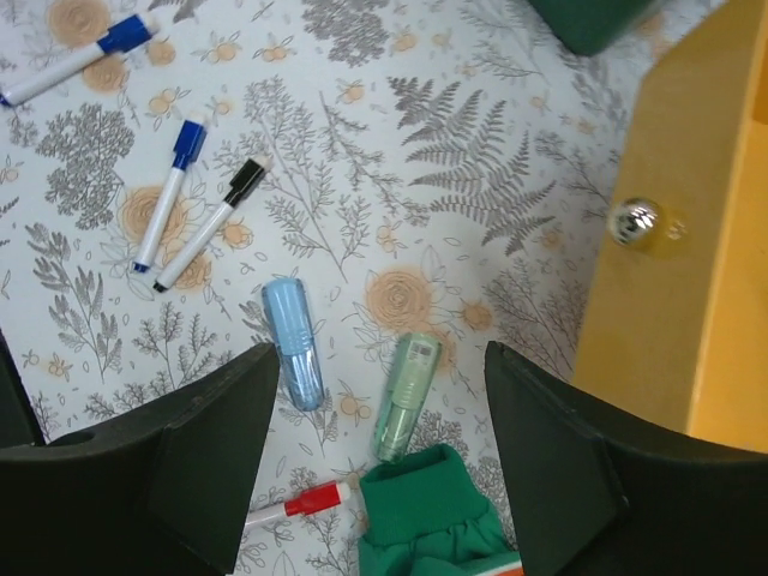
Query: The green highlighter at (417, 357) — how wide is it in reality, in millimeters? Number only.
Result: 24
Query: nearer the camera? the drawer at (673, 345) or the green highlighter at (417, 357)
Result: drawer
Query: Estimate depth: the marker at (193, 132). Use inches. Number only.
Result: 12
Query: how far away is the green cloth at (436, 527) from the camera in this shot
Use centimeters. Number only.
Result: 28
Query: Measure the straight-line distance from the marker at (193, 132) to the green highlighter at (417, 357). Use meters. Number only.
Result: 0.21
